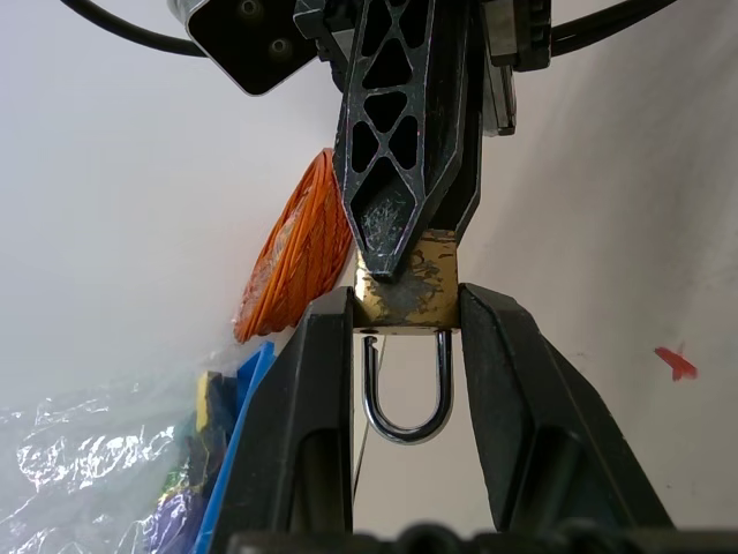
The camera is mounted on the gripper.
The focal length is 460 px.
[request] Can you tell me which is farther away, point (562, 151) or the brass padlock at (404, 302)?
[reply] Of point (562, 151) and the brass padlock at (404, 302), the one sitting further away is point (562, 151).
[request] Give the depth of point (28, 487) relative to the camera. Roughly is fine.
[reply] Point (28, 487) lies at roughly 45 centimeters from the camera.
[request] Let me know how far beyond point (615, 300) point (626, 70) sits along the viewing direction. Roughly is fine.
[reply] The depth of point (626, 70) exceeds that of point (615, 300) by 5 centimeters.
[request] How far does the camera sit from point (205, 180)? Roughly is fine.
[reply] Point (205, 180) has a depth from the camera of 75 centimeters.
